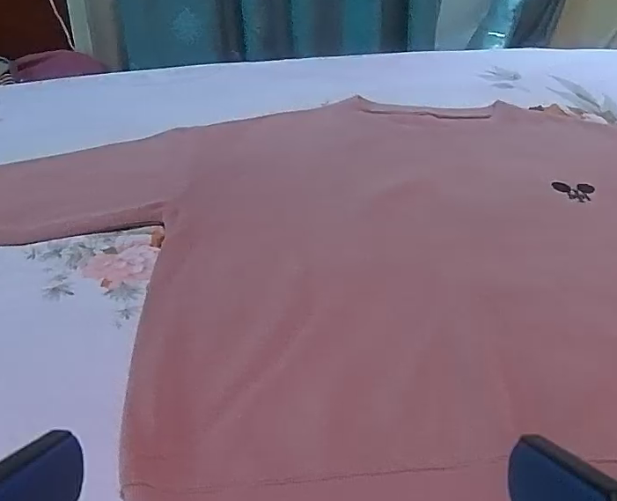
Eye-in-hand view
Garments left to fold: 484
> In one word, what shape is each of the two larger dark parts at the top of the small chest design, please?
Oval
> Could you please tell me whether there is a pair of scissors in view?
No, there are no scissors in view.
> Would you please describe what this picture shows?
A pink long-sleeved top with a small dark design on its chest lies spread out on a white floral-patterned surface, with teal curtains behind it and two dark gripper tips at the bottom corners.
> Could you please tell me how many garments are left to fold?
484 garments
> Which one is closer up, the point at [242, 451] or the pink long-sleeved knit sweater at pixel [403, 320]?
The point at [242, 451]
